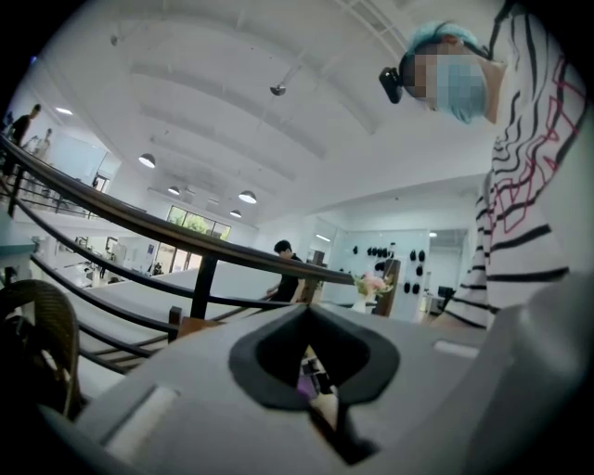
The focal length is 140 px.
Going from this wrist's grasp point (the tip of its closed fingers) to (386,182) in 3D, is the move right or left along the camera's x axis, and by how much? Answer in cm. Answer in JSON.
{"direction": "right", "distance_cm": 128.9}

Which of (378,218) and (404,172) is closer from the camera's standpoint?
(404,172)

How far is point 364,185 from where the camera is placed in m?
2.245

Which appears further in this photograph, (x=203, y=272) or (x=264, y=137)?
(x=264, y=137)

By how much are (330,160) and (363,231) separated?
273.3cm

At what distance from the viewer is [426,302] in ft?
10.045

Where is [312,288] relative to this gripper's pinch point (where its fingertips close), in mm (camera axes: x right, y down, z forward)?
(174, 899, 2415)

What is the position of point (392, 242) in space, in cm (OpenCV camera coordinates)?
(289.6, 17.1, 408.5)

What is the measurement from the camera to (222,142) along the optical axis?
139.70 inches

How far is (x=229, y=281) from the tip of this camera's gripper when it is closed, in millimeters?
2196

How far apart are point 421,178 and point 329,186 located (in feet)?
6.334

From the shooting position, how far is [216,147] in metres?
3.721

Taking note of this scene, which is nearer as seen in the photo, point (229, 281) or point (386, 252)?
point (229, 281)

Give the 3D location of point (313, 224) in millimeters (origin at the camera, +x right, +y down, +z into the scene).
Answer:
(319, -399, 4157)

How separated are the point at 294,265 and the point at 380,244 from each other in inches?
177.07

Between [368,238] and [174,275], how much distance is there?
5.246 m

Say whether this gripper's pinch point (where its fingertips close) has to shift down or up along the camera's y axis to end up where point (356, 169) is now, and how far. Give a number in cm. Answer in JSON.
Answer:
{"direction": "up", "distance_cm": 141.9}

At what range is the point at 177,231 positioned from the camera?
43.3 cm

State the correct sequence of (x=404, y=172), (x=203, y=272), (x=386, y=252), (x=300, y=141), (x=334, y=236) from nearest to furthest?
(x=203, y=272), (x=404, y=172), (x=300, y=141), (x=386, y=252), (x=334, y=236)

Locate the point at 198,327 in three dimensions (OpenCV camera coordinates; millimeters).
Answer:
(-430, 375, 437)

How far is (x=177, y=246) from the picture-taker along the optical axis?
440mm

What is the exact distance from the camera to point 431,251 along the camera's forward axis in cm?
343.1

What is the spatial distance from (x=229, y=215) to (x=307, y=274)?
19.954 ft

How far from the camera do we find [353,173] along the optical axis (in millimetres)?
2588

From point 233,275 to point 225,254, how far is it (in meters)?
1.716

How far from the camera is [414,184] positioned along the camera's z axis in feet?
4.989

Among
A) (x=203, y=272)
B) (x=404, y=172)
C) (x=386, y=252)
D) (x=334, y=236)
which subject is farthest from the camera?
(x=334, y=236)
